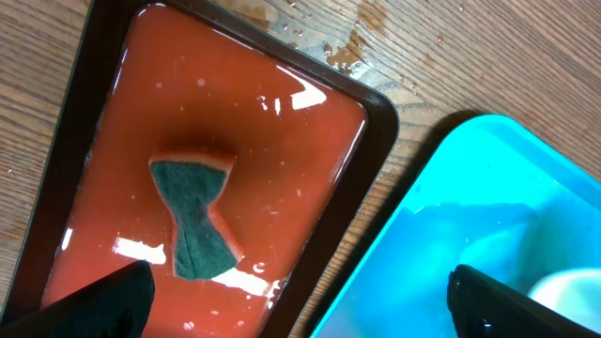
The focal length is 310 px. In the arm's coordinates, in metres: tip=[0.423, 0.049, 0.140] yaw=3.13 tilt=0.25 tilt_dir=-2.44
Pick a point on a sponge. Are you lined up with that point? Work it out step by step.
Sponge: at (191, 173)
Going straight down, the gripper lands at: (264, 160)
Error right in the picture: about -0.048 m
Error up in the picture: about 0.001 m
Picture right, in the arm's axes = (cos(yaw), sin(yaw)) = (cos(3.13), sin(3.13)) = (-1.000, 0.012)
Picture up, in the arm's axes = (-sin(yaw), cos(yaw)) = (-0.012, -1.000)
Move = error right * picture right + error up * picture up = -0.048 * (-1.000, 0.012) + 0.001 * (-0.012, -1.000) = (0.048, -0.002) m
New position = tip + move = (0.423, 0.049) + (0.048, -0.002) = (0.471, 0.047) m
Length of the move = sqrt(0.048^2 + (-0.002)^2) = 0.048 m
Lined up (within 0.02 m)? 0.048 >= 0.02, so no
